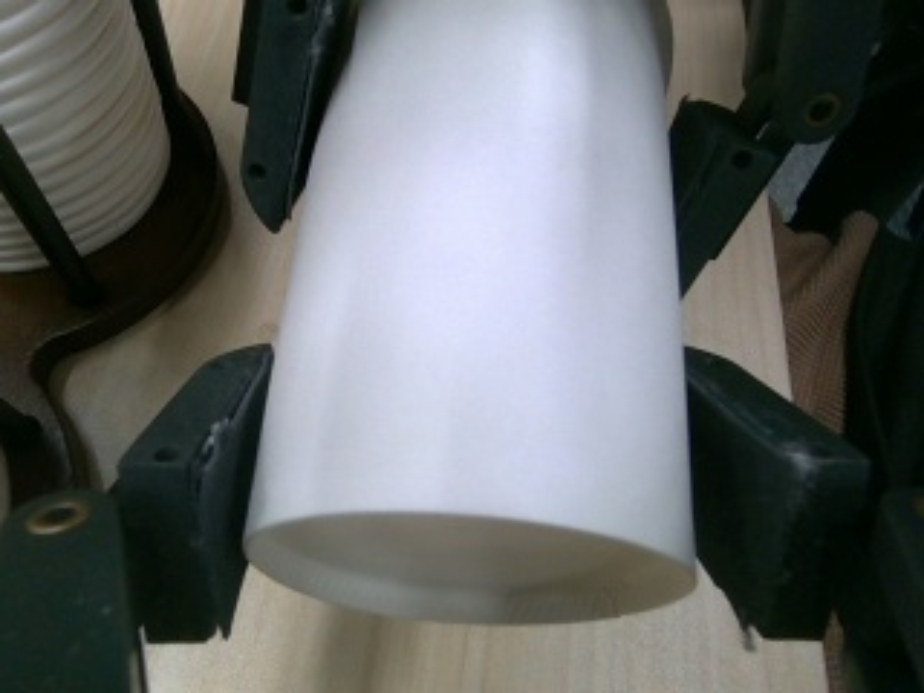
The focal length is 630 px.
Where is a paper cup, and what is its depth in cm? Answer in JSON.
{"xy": [472, 486], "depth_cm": 5.6}
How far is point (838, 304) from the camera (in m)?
0.26
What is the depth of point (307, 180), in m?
0.10
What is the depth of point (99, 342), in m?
0.16
